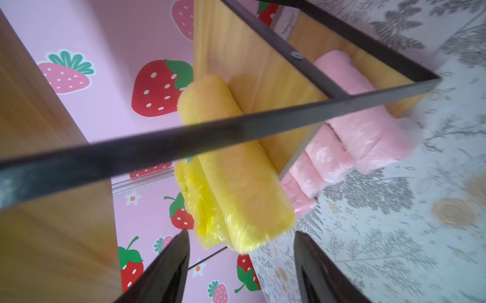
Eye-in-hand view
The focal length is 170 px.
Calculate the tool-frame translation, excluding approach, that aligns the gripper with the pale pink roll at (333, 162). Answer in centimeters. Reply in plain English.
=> It's 12.0 cm right and 2.6 cm down in the gripper's frame.
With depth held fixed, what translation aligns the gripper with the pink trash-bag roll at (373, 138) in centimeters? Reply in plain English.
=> 13.7 cm right and 1.9 cm up, roughly.
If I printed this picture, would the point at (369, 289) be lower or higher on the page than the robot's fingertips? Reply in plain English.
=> In the picture, the point at (369, 289) appears lower than the robot's fingertips.
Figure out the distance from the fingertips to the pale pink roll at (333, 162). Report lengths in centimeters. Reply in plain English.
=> roughly 17.9 cm
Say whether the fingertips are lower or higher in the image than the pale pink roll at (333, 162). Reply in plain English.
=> The fingertips are lower in the image.
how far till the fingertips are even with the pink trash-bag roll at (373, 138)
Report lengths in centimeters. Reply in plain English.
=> 10.0 cm or so.
